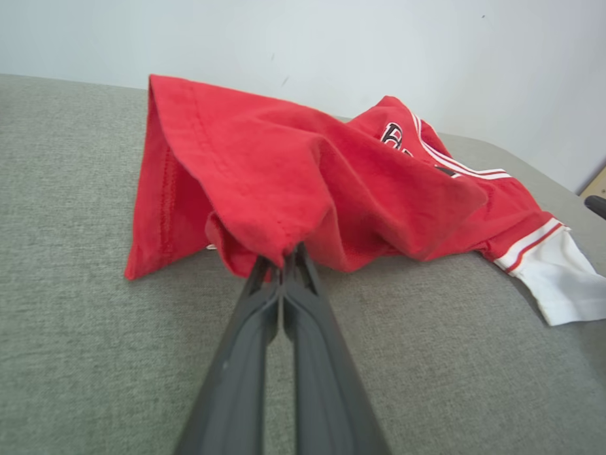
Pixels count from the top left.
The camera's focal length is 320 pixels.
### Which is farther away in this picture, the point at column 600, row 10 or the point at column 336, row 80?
The point at column 600, row 10.

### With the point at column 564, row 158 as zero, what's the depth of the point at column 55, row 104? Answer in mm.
-766 mm.

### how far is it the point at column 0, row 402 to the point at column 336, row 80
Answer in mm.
633 mm.

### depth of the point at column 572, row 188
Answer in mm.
1132 mm.

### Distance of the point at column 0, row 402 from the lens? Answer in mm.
94 mm.

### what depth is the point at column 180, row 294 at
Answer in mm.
147 mm.

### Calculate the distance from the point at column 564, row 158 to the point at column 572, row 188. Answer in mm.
195 mm.

